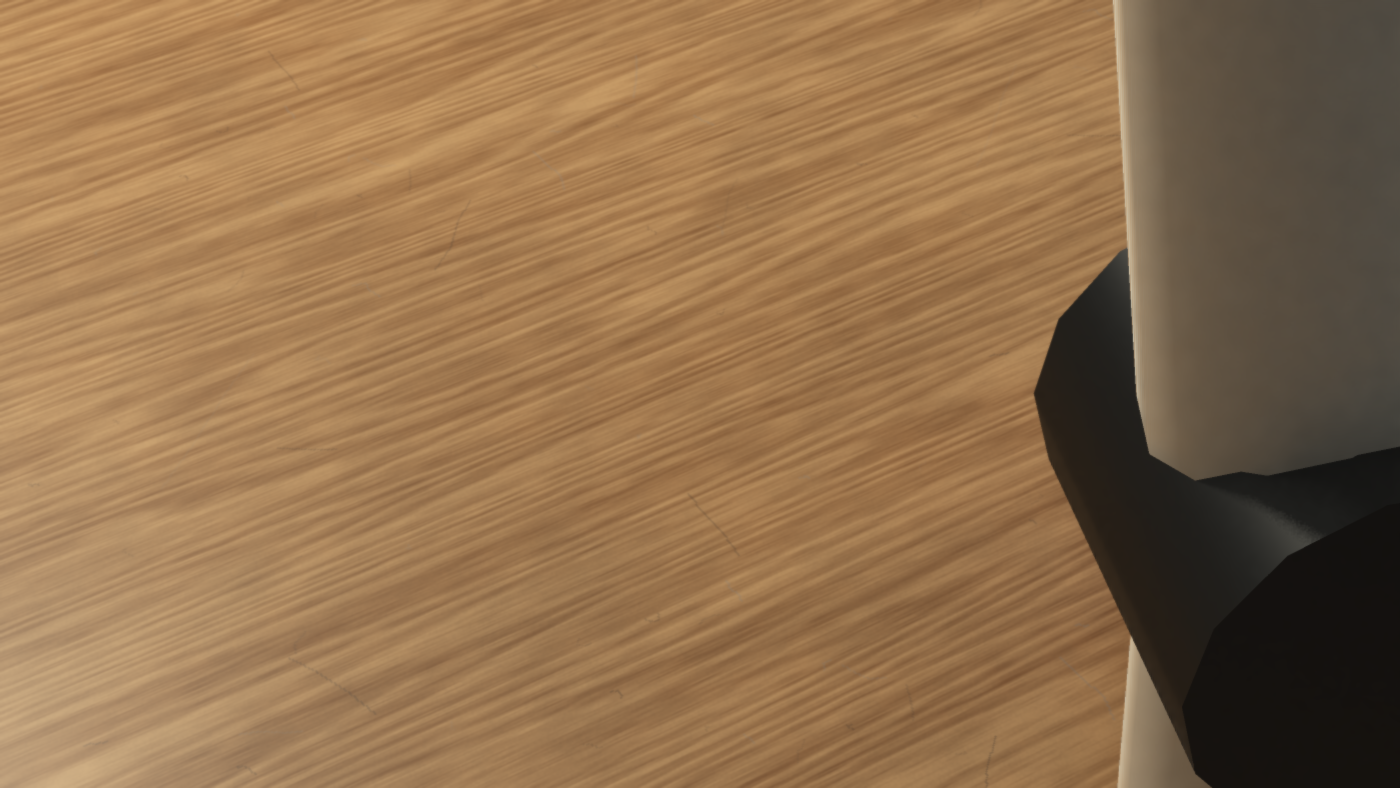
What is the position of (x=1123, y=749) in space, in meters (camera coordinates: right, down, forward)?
(0.076, 0.063, 0.477)

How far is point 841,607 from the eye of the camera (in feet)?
2.229

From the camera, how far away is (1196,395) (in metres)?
0.397

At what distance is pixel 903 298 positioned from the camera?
77.9 centimetres

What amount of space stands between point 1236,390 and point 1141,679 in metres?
0.078

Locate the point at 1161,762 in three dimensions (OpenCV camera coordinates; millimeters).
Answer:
(78, 63, 455)

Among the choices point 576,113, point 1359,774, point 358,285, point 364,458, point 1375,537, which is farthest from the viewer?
point 576,113

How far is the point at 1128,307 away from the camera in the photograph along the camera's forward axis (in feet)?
1.436

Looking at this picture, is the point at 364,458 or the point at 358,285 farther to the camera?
the point at 358,285

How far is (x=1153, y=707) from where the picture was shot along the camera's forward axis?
1.480 feet

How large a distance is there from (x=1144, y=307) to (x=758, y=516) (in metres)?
0.316

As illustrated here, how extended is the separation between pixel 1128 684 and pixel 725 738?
7.61 inches

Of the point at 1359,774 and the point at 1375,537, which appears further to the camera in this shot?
the point at 1359,774

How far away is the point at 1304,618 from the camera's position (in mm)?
395

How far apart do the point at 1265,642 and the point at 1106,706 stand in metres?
0.256

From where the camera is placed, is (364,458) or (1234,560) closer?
(1234,560)

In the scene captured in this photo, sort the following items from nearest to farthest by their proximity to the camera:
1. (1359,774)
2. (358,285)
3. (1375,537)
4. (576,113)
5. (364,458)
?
(1375,537) → (1359,774) → (364,458) → (358,285) → (576,113)

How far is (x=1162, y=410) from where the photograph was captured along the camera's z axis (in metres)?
0.409

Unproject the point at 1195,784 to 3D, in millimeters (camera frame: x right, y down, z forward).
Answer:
(83, 66, 449)

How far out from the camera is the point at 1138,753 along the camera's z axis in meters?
0.462

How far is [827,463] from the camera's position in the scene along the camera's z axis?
0.723 metres

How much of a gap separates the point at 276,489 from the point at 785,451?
0.454ft

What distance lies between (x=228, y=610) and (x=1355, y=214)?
39.4cm
